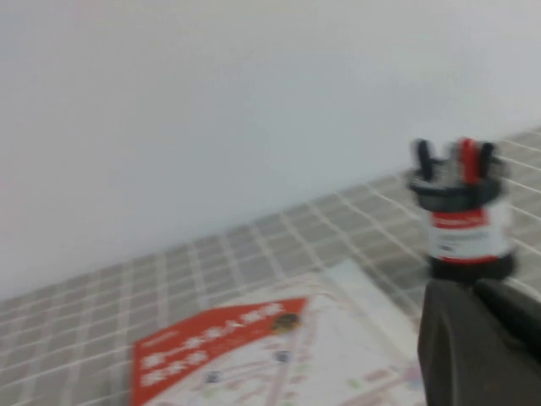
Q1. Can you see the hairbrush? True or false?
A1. false

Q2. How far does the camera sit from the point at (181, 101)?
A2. 71.6 centimeters

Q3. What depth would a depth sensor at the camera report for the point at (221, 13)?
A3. 68.8 centimeters

